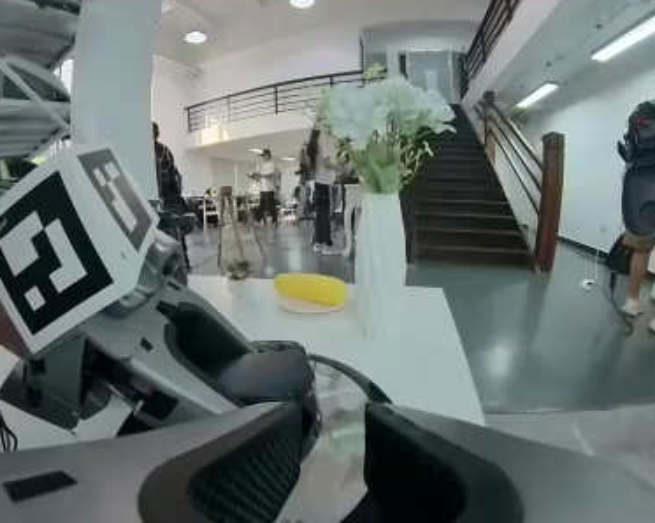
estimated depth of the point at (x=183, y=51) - 5.80 meters
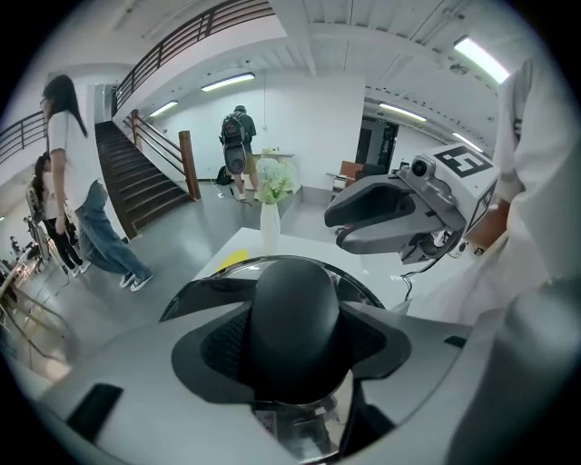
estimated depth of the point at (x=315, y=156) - 2.64 meters
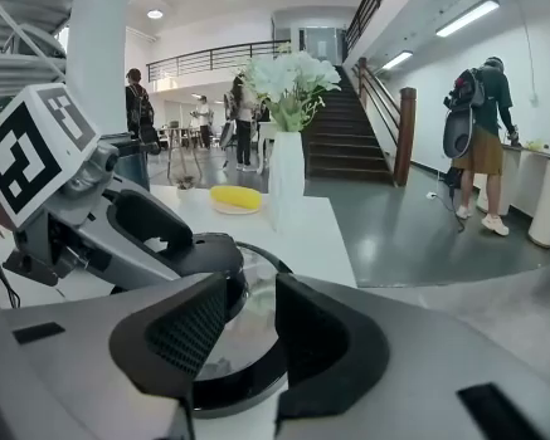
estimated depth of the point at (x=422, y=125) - 3.21 meters
